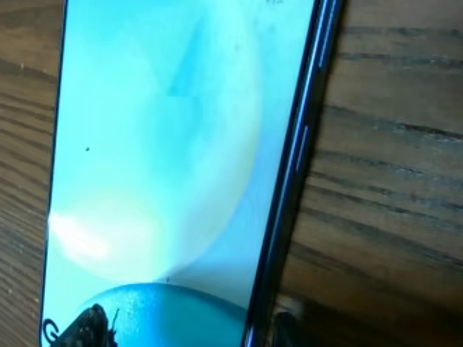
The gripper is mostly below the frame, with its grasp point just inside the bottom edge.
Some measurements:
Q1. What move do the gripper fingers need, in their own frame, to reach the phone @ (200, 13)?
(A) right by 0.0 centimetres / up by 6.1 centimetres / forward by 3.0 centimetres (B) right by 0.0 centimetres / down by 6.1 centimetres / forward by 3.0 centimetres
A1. A

